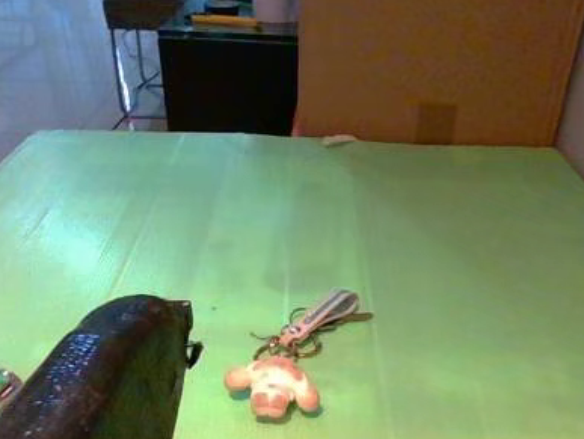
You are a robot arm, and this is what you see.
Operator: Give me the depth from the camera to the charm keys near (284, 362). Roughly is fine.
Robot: 36 centimetres.
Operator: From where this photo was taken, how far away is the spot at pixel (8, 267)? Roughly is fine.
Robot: 49 centimetres.
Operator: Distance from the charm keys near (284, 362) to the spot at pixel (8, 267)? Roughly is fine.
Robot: 26 centimetres.
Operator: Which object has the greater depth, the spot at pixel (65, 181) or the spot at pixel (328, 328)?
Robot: The spot at pixel (65, 181).
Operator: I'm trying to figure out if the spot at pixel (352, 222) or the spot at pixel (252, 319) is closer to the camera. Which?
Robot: The spot at pixel (252, 319).
